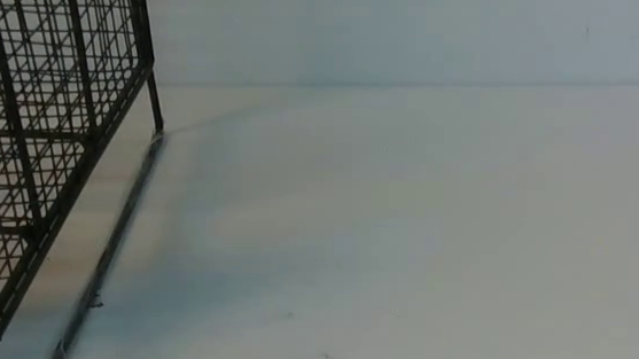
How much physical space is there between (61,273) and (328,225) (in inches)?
4.66

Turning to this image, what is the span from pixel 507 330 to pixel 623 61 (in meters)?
0.238

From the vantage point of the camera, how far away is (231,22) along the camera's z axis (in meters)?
0.593

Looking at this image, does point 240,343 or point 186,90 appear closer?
point 240,343

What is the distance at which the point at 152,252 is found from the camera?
46.4 cm

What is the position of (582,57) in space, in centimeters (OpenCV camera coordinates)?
(14.6, -6.7, 57.7)

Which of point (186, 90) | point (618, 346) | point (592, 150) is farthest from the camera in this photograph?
point (186, 90)

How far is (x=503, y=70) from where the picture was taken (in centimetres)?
58.7

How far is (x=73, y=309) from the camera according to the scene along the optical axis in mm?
426

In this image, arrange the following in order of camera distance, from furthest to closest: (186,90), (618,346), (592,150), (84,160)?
1. (186,90)
2. (592,150)
3. (84,160)
4. (618,346)

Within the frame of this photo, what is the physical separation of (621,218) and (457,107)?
13.8 centimetres

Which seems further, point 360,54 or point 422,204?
point 360,54

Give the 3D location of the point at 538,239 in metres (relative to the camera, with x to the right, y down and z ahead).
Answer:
(0.096, 0.026, 0.452)

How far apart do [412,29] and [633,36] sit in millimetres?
120

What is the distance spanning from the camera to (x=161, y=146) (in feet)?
1.818

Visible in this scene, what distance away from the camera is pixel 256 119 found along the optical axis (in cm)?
57.5

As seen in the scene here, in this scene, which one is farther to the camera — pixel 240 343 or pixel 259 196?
pixel 259 196

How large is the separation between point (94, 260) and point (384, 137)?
17.0 centimetres

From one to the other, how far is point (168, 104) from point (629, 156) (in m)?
0.257

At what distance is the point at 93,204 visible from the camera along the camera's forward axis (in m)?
0.502

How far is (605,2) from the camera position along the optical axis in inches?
22.01

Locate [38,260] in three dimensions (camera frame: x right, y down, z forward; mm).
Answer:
(-103, 30, 388)

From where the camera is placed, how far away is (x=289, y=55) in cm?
59.9
